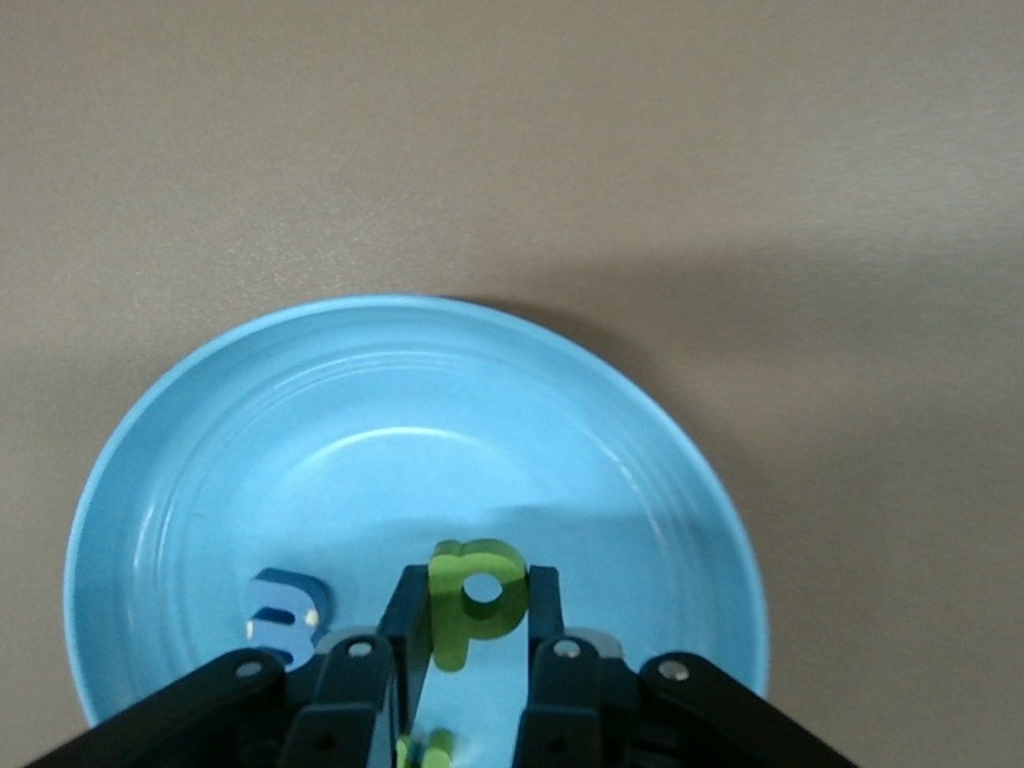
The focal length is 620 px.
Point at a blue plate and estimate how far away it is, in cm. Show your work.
Location: (340, 436)
Edges: (77, 516), (721, 487)
Apparent size = sqrt((721 - 77)^2 + (516 - 487)^2) = 645 px
True size: about 17.7 cm
Depth = focal length * true size / apparent size = 620 * 17.7 / 645 = 17.0 cm
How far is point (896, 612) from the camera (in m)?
0.19
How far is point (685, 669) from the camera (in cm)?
10.9
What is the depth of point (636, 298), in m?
0.18
